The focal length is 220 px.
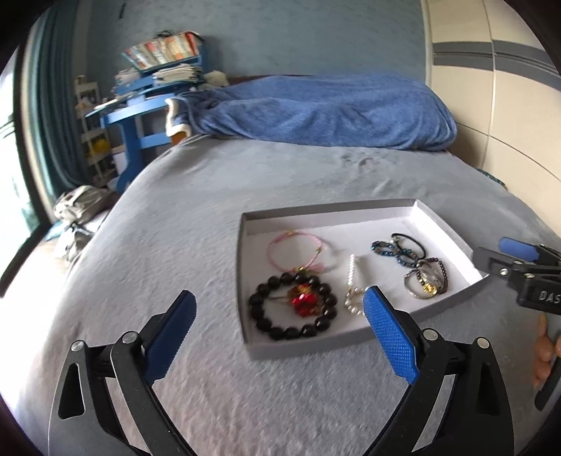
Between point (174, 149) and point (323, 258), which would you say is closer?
point (323, 258)

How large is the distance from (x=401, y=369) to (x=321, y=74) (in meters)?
1.80

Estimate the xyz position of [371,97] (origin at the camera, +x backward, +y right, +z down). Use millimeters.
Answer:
(-822, 435, -644)

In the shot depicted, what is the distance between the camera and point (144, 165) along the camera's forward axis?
158.9cm

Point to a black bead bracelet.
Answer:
[257,312]

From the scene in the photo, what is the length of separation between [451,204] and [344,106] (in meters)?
0.67

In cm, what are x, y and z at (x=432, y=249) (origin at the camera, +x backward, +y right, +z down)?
(-26.0, 22.4, 2.7)

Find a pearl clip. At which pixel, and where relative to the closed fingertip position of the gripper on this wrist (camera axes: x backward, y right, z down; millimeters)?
[351, 272], offset (-97, 79, 10)

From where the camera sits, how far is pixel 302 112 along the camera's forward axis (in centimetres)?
81.6

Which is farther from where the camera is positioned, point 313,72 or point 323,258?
point 313,72

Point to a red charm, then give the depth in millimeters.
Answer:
[303, 299], 200 millimeters

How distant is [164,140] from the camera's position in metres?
1.42

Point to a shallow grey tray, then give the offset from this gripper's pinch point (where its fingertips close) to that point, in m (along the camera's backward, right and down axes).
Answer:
[315,345], offset (-0.020, 0.028, 0.054)

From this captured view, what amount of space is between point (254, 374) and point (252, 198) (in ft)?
1.03

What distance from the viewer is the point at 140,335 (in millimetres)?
65

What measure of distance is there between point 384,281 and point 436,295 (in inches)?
2.71

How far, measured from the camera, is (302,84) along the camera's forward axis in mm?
927

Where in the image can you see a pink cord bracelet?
(276, 245)

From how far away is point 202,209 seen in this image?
14.61 inches

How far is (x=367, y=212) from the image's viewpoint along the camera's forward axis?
0.31 metres

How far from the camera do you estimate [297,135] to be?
2.723ft

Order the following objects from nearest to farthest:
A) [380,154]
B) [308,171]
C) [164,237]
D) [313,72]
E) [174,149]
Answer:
[164,237]
[308,171]
[174,149]
[380,154]
[313,72]
